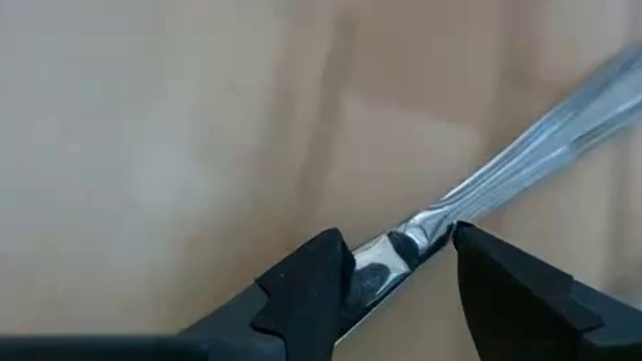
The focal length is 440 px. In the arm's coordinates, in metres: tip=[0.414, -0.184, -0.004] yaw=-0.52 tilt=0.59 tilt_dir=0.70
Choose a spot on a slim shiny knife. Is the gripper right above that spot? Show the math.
Slim shiny knife: at (537, 152)
Spot straight below the gripper: (403, 251)
Offset right in the image ≈ 0.035 m
Offset up in the image ≈ 0.026 m
Image right, in the arm's axes = (cos(yaw), sin(yaw)) = (cos(-0.52), sin(-0.52)) = (0.868, -0.497)
Image up, in the arm's axes = (-sin(yaw), cos(yaw)) = (0.497, 0.868)
Move = offset right · image right + offset up · image up = 0.035 · (0.868, -0.497) + 0.026 · (0.497, 0.868) = (0.043, 0.005) m
New position = tip + move = (0.414, -0.184) + (0.043, 0.005) = (0.457, -0.179) m
Length of the move = √(0.043² + 0.005²) = 0.043 m
Lined up (within 0.02 m)? 0.043 ≥ 0.02, so no
